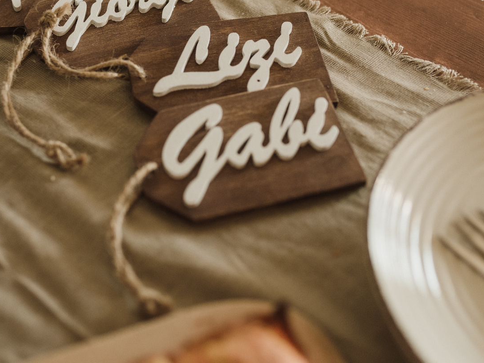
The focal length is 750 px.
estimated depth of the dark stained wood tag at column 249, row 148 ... 332 millimetres.
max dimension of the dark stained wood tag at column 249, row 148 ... 92 millimetres.
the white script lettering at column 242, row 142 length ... 74 millimetres.
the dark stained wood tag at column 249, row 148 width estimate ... 51 millimetres.
